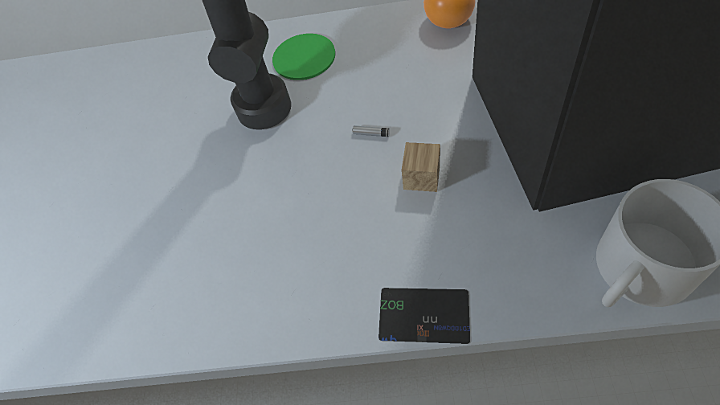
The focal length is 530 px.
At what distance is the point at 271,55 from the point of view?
2.429 ft

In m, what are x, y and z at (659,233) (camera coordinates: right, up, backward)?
(0.296, -0.031, -0.521)

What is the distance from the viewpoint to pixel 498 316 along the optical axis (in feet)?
1.644

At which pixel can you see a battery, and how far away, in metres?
[370,131], 0.631 metres

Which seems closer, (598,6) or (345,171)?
(598,6)

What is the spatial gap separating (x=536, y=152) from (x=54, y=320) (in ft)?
1.723

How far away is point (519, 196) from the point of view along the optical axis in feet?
1.864

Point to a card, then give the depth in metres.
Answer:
(424, 315), 0.510 metres

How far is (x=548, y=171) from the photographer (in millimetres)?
500

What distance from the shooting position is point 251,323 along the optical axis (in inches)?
20.81

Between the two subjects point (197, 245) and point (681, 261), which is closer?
point (681, 261)

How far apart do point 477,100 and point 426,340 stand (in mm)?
309

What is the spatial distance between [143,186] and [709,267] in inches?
23.27

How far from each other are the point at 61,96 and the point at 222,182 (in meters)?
0.313

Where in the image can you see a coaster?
(304,56)

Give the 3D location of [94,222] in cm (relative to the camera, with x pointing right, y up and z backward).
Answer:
(-31.3, -2.3, -62.2)

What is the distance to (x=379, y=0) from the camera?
104.1cm

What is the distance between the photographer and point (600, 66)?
0.388 m

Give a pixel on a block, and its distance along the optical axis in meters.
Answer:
[421, 166], 0.559 meters

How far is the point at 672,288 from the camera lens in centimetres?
45.2

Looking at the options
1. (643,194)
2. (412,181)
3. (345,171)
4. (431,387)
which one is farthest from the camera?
(431,387)
